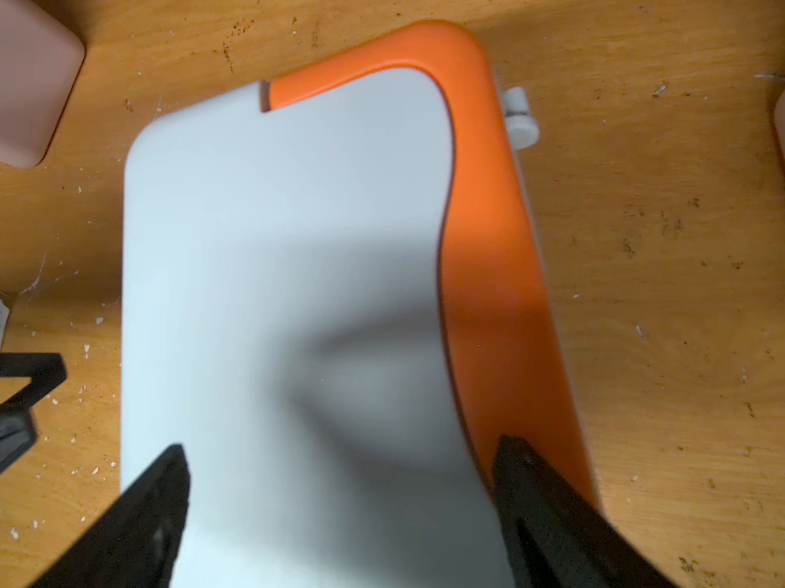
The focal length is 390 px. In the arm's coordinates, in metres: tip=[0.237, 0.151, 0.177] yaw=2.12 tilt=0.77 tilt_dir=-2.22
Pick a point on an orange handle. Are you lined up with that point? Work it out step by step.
Orange handle: pixel (483, 185)
Spot straight below the gripper: (358, 445)
Offset right in the image ≈ 0.038 m
Offset up in the image ≈ 0.068 m
Image right, in the arm's axes = (cos(yaw), sin(yaw)) = (cos(2.12), sin(2.12)) = (-0.522, 0.853)
Image up, in the arm's axes = (-sin(yaw), cos(yaw)) = (-0.853, -0.522)
Move = offset right · image right + offset up · image up = 0.038 · (-0.522, 0.853) + 0.068 · (-0.853, -0.522) = (-0.078, -0.003) m
Target = tip + move = (0.237, 0.151) + (-0.078, -0.003) = (0.159, 0.148) m
Distance to move = √((-0.078)² + (-0.003)²) = 0.078 m
Lined up (within 0.02 m)? 0.078 ≥ 0.02, so no
